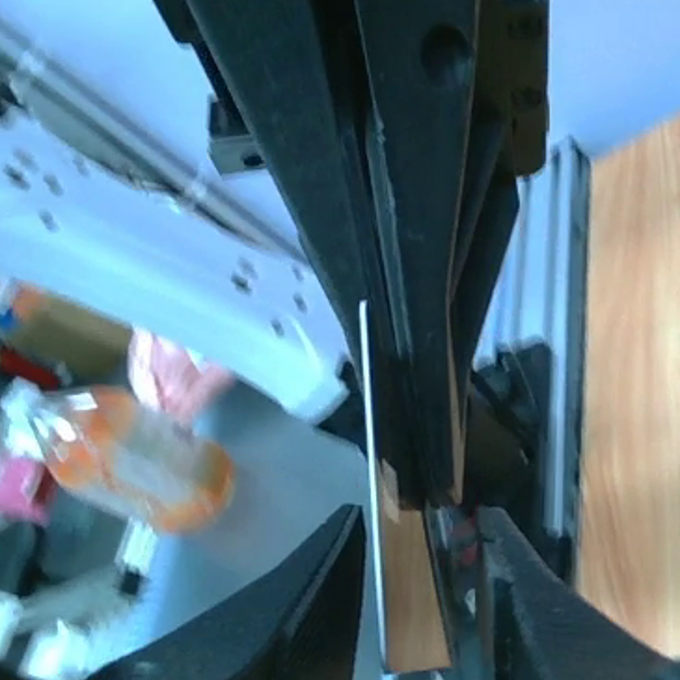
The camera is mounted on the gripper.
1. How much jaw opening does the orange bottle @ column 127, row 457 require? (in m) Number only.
0.10
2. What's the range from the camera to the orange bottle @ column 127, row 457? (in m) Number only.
0.70
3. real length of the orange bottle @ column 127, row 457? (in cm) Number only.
21
